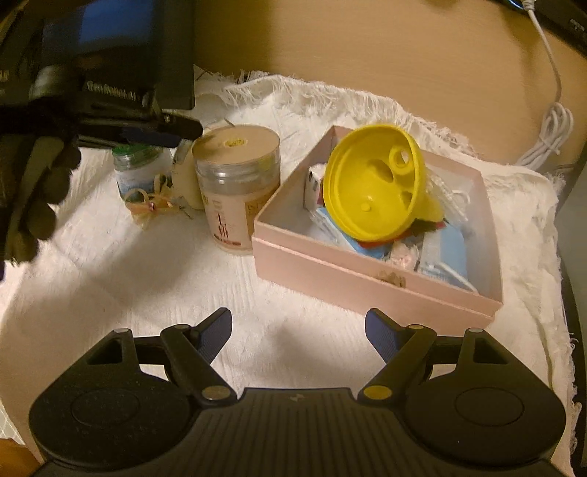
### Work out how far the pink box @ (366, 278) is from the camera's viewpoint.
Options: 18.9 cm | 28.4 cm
18.9 cm

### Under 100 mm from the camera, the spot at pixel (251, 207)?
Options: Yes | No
No

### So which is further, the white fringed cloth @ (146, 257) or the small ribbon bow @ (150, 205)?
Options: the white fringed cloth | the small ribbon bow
the small ribbon bow

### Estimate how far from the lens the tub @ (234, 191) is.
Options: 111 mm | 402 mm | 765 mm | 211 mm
211 mm

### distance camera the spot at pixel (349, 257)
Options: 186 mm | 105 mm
186 mm

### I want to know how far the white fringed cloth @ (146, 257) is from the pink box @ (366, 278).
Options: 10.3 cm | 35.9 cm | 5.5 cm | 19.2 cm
19.2 cm

